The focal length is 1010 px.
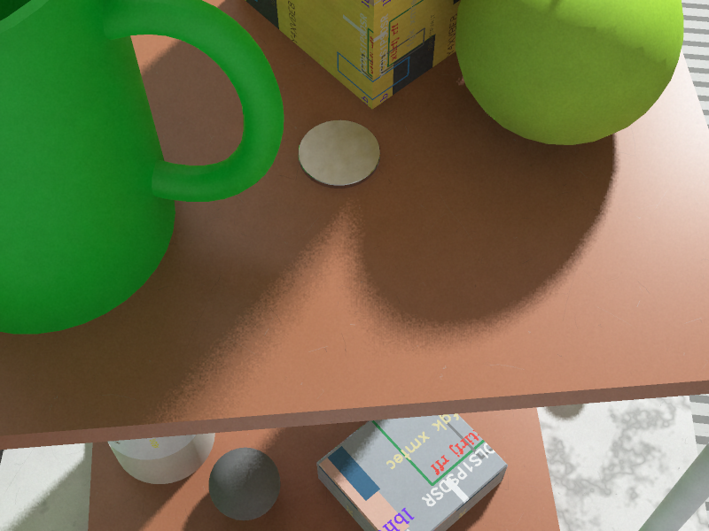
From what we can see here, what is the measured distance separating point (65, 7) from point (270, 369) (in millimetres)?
114

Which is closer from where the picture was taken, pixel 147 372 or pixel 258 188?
pixel 147 372

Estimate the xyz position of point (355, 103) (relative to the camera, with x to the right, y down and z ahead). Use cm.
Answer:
(0.0, -5.2, 32.5)

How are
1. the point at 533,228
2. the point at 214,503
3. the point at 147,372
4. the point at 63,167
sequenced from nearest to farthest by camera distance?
the point at 63,167 → the point at 147,372 → the point at 533,228 → the point at 214,503

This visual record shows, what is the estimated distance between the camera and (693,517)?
584 mm

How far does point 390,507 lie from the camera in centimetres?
55.0

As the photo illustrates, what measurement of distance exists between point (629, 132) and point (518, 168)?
39 mm

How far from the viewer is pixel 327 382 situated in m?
0.274

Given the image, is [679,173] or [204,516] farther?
[204,516]

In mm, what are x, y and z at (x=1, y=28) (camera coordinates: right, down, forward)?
(-68, -46, 195)

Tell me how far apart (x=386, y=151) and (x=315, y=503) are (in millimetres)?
317

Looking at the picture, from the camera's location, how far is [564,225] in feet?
0.986

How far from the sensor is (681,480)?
1.151ft

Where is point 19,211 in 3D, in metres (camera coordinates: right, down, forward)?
(-0.078, -0.012, 0.235)

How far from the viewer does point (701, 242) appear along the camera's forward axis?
0.297 meters

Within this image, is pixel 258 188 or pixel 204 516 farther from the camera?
pixel 204 516

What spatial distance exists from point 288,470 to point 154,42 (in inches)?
12.52

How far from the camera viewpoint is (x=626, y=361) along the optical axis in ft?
0.909

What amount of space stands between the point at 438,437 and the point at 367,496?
2.07 inches

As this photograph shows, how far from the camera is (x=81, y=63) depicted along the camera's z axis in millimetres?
217

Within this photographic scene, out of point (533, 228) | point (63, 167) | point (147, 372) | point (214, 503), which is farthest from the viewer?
point (214, 503)

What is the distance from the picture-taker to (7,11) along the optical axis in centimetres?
27.6

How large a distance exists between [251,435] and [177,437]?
2.72 inches
